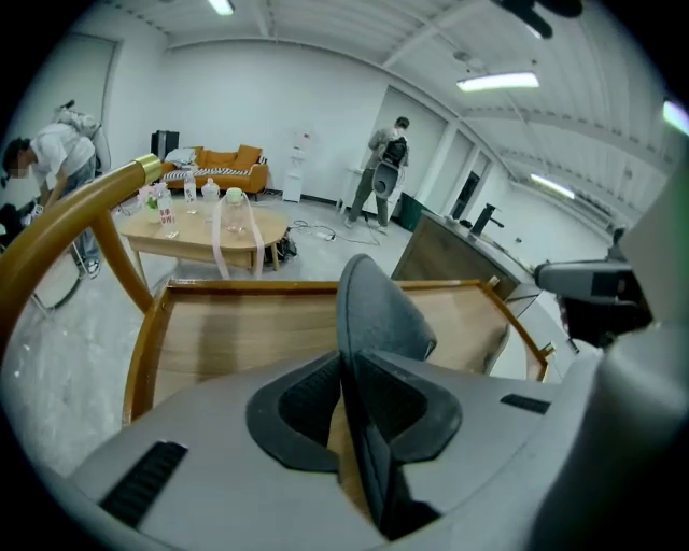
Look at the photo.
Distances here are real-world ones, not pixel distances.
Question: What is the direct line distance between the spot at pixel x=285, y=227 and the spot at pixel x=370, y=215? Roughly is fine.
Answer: about 260cm

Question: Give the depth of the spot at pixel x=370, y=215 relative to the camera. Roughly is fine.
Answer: about 310cm

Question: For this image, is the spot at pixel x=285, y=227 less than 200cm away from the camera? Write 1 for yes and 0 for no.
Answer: 1

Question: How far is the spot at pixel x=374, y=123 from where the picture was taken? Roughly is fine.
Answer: about 216cm

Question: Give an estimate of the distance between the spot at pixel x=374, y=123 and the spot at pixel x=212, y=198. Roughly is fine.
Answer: about 290cm

